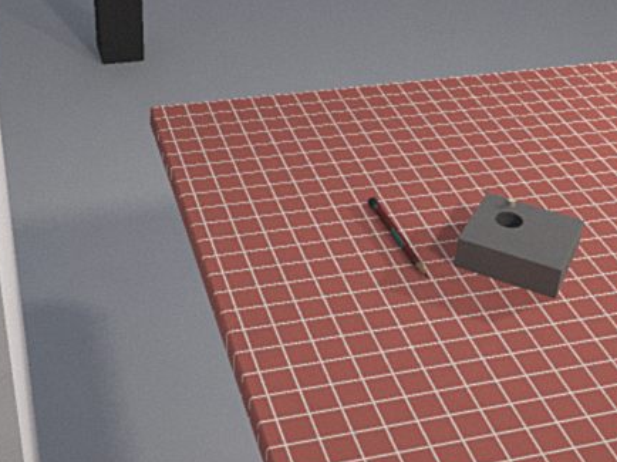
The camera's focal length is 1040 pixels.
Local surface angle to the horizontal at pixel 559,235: 0 deg
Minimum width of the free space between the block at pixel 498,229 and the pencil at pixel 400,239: 0.033 m
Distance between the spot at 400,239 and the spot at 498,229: 0.101 m
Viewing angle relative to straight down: 54 deg
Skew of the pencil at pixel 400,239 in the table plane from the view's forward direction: 23 deg
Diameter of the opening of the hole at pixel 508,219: 0.030 m
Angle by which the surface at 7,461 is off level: 90 deg
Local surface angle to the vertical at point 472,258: 0 deg
